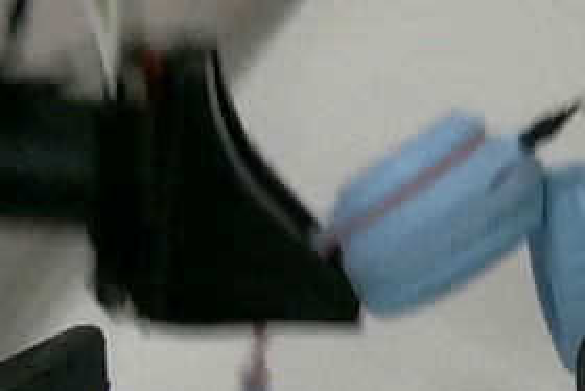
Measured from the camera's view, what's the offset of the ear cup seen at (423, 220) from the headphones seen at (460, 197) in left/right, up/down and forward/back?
Left 13 mm, down 8 mm and forward 2 mm.
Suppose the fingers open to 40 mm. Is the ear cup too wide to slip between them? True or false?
True.
